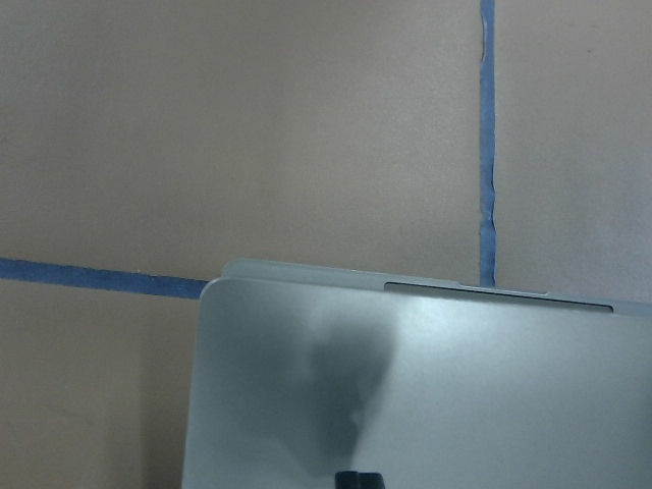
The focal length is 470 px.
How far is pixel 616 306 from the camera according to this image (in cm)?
27.3

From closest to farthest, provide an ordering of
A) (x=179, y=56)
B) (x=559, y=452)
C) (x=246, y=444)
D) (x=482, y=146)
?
(x=246, y=444) → (x=559, y=452) → (x=179, y=56) → (x=482, y=146)

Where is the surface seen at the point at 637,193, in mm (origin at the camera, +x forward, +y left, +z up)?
(302, -199, 35)

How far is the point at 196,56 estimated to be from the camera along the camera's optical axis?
27.0 cm

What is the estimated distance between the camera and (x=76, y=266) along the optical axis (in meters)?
0.24

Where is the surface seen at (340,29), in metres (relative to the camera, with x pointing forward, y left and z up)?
(0.290, -0.009, 0.134)

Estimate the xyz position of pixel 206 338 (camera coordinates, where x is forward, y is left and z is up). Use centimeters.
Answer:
(23.1, 5.8, -4.4)

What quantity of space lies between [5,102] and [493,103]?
0.28m

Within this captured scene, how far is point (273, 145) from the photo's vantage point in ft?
0.88

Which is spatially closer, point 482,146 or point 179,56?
point 179,56

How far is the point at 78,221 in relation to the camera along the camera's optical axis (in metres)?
0.24

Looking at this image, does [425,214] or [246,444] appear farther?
[425,214]

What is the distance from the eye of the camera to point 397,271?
0.27 m

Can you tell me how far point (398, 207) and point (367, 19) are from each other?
121mm

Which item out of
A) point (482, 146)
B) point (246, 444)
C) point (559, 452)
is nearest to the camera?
point (246, 444)

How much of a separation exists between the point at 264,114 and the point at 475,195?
0.434 ft

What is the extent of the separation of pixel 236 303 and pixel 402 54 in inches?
7.21

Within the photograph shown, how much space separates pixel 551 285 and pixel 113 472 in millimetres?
253

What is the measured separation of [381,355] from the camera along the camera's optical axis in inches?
9.43

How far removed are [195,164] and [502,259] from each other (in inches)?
7.20

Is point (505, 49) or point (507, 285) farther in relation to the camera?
point (505, 49)

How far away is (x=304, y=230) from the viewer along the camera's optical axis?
26.0 cm

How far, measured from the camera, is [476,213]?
28.0 centimetres
